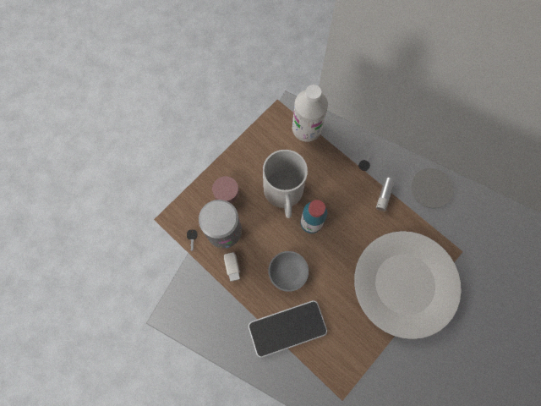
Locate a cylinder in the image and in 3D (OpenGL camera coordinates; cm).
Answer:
(226, 189), at (-9.3, 2.7, -91.9)

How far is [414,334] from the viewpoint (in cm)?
84.8

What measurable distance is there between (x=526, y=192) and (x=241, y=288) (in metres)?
1.055

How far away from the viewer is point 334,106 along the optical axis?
5.070 feet

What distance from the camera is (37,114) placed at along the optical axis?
1.713 m

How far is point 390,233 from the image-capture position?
0.902 m

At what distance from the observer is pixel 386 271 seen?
89.5 centimetres

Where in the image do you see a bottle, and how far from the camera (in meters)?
(309, 113), 0.868 meters

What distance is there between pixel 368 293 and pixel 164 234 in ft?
2.991

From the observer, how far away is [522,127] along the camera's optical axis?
1166 mm

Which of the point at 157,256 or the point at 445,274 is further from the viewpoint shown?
the point at 157,256

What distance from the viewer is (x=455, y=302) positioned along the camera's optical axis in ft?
2.836

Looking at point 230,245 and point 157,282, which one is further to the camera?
point 157,282

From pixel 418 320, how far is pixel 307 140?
1.434ft

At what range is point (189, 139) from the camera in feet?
5.520

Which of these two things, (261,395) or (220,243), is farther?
(261,395)

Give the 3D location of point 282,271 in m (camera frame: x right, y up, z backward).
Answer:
(0.025, -0.138, -0.895)

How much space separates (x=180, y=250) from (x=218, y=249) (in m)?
0.689

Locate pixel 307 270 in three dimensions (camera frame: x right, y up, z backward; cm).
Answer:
(7.3, -13.4, -88.1)
